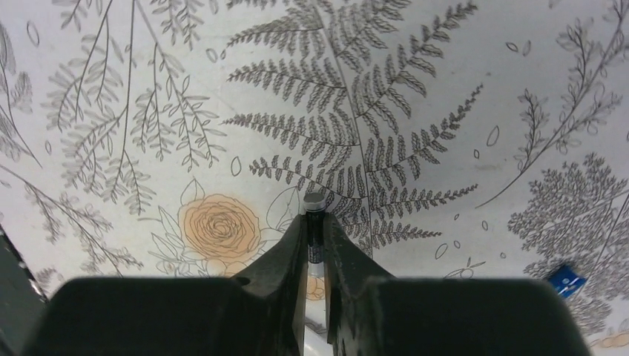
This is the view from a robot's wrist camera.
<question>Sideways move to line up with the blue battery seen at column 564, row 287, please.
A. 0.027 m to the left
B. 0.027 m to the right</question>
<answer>B.</answer>
